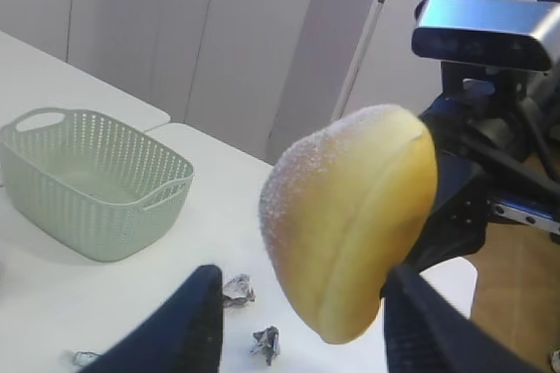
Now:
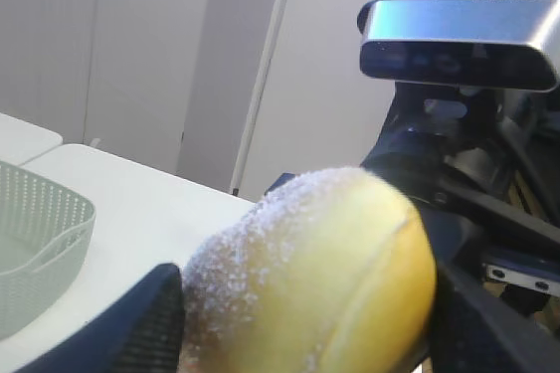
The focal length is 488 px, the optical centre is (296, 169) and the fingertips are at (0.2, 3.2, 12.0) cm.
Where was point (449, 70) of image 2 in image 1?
[475, 52]
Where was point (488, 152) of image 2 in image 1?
[508, 123]
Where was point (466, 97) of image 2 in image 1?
[491, 76]
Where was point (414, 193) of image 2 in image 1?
[444, 147]
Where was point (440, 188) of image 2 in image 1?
[463, 143]
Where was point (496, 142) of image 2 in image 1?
[515, 116]
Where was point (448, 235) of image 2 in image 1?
[460, 174]
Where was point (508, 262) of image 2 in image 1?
[509, 202]
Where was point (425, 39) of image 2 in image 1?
[458, 27]
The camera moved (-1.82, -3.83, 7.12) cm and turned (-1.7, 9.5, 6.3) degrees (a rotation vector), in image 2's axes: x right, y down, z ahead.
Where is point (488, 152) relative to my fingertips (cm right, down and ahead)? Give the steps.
In image 1: (508, 123)
Lens distortion: small
With the camera's turn undone = (508, 123) rotated by (1.7, -9.5, -6.3) degrees = (412, 94)
Parallax in x = 412 - 488 = -76 px
Pixels from centre = 412 - 296 = 116 px
Depth = (focal length * move right - pixels from centre * move ahead) / parallax = (488 * (-1.82) - 116 * 7.12) / (-76) = (-888.16 - 825.92) / (-76) = -1714.08 / (-76) = 22.6 cm
Right of the camera = (x - centre x) * depth / focal length = (488 - 296) * 22.6 / 488 = 8.9 cm
Down from the camera = (y - centre y) * depth / focal length = (152 - 169) * 22.6 / 488 = -0.8 cm
From the fingertips = (right, down, depth) - fingertips = (8.9, -0.8, 22.6) - (0.2, 3.2, 12.0) = (8.7, -4.0, 10.6) cm
Would the fingertips close on that exact spot? no
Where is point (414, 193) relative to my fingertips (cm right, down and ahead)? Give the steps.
In image 1: (444, 147)
Lens distortion: small
With the camera's turn undone = (444, 147) rotated by (1.7, -9.5, -6.3) degrees = (356, 122)
Parallax in y = 122 - 193 = -71 px
Pixels from centre = 122 - 169 = -47 px
Depth = (focal length * move down - pixels from centre * move ahead) / parallax = (488 * (-3.83) - (-47) * 7.12) / (-71) = (-1869.04 - (-334.64)) / (-71) = -1534.4 / (-71) = 21.6 cm
Right of the camera = (x - centre x) * depth / focal length = (414 - 296) * 21.6 / 488 = 5.2 cm
Down from the camera = (y - centre y) * depth / focal length = (193 - 169) * 21.6 / 488 = 1.1 cm
From the fingertips = (right, down, depth) - fingertips = (5.2, 1.1, 21.6) - (0.2, 3.2, 12.0) = (5.0, -2.1, 9.6) cm
Would the fingertips close on that exact spot? no
